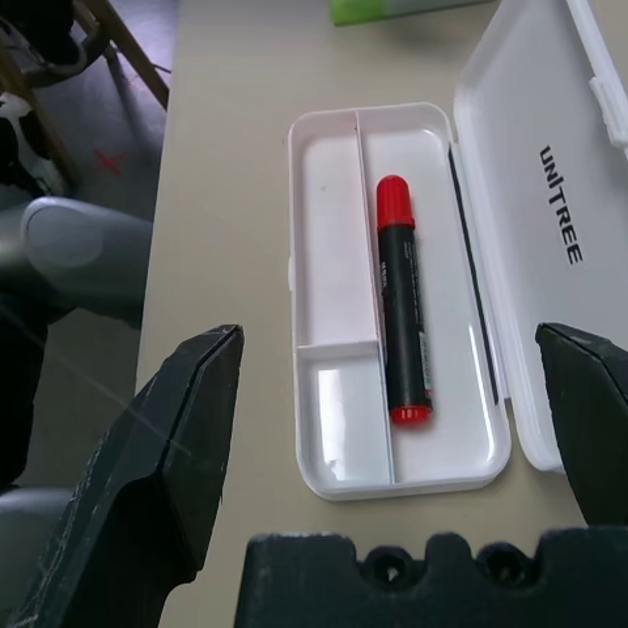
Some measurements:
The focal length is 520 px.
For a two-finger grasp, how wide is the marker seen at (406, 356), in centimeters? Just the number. 1.6
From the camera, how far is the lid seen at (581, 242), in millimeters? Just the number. 185
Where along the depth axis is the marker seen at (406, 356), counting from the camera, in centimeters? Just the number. 21.8
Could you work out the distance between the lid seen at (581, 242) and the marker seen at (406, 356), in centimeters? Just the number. 8.1
